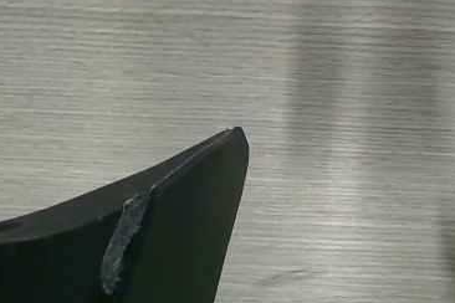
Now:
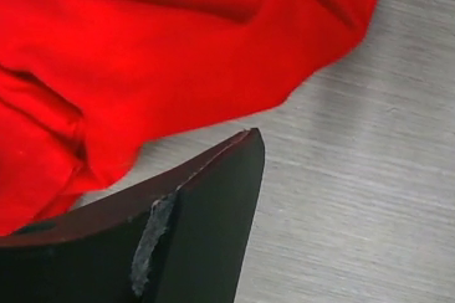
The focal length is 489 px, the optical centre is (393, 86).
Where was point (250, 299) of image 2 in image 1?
hidden
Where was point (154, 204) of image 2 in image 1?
on the gripper
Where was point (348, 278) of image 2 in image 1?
[284, 130]
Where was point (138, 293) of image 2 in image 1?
on the gripper
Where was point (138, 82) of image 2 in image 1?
out of view
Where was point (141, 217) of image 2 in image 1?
on the gripper
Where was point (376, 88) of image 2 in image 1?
out of view
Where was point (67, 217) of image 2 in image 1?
on the gripper
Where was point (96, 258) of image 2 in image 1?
on the gripper
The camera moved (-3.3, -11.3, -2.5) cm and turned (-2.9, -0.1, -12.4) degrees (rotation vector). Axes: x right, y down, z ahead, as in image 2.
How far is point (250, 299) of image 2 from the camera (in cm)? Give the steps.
Match in image 1: hidden, so can't triangulate
Estimated depth: about 27.8 cm
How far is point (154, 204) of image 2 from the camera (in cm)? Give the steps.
Match in image 1: it moves with the camera, so can't triangulate
Estimated depth: about 8.7 cm
